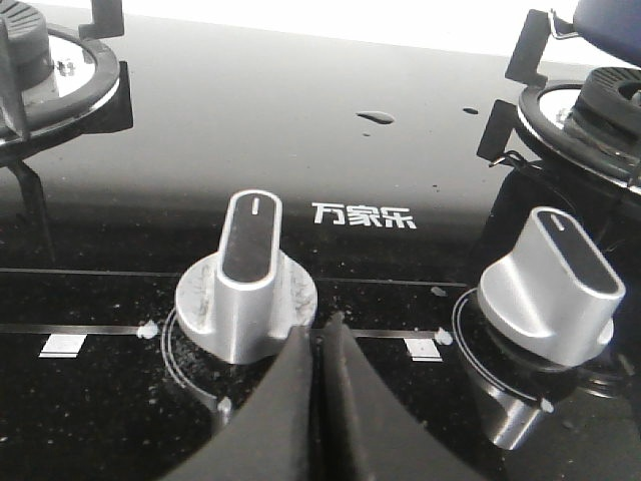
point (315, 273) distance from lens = 19.1 cm
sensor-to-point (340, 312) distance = 17.6 cm
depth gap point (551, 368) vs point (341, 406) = 8.7 cm
